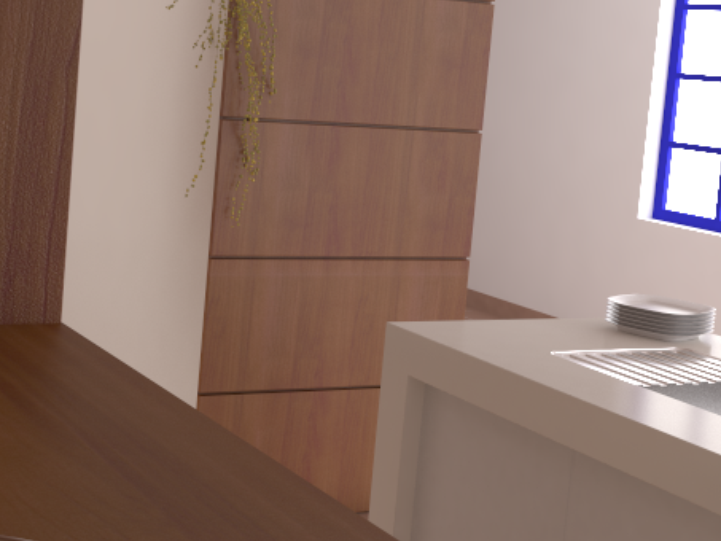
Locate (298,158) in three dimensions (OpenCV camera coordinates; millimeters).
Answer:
(-181, -327, 4100)

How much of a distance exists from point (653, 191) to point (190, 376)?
3.65 meters

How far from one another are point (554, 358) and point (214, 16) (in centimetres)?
154

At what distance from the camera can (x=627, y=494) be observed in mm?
2693

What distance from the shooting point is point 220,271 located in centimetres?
404

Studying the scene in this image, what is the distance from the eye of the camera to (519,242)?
7907 mm

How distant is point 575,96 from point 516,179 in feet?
2.13

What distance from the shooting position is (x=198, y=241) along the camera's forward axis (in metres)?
4.08

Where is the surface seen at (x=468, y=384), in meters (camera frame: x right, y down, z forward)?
(0.23, 0.24, 3.04)

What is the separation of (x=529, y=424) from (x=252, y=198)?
1.44 metres

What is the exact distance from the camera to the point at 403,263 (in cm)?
435

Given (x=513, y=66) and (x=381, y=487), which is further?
(x=513, y=66)

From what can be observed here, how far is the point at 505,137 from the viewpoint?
8.01 m

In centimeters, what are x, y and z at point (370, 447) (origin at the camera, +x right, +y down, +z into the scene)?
(3, 54, 441)

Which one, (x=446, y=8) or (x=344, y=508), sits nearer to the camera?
(x=344, y=508)

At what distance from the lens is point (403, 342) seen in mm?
3248

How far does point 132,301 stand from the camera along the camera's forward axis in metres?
4.51

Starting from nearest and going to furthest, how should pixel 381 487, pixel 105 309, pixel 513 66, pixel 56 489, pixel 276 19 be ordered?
pixel 56 489 < pixel 381 487 < pixel 276 19 < pixel 105 309 < pixel 513 66

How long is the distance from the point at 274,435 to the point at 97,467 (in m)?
3.77

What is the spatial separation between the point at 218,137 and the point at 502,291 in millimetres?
4275

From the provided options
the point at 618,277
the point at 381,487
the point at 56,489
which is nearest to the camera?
the point at 56,489

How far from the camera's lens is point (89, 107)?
4856mm

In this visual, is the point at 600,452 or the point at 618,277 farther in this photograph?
the point at 618,277
